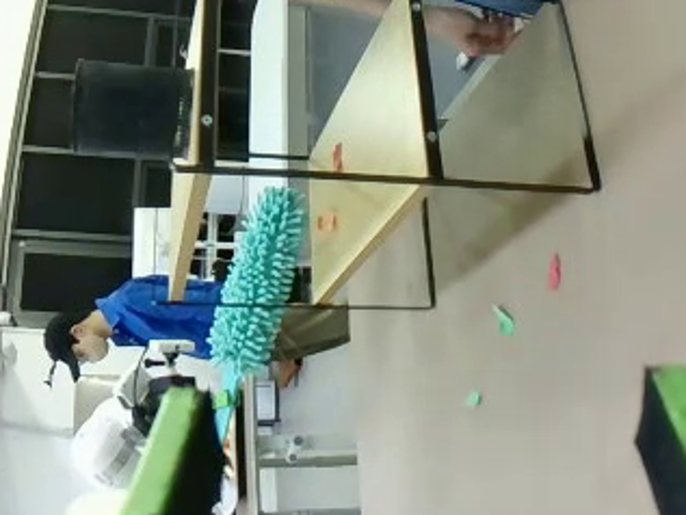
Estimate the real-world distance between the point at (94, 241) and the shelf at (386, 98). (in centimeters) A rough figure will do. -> I'd say 539 centimeters.
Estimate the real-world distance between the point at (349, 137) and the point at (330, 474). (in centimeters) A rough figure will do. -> I'd say 293 centimeters.
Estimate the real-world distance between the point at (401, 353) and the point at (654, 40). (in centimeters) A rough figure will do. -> I'd say 66 centimeters.
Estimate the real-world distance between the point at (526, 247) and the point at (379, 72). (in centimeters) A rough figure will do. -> I'd say 23 centimeters.
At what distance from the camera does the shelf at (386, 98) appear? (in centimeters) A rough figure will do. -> The shelf at (386, 98) sits about 68 centimeters away.
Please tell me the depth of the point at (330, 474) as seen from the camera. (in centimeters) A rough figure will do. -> 348 centimeters.
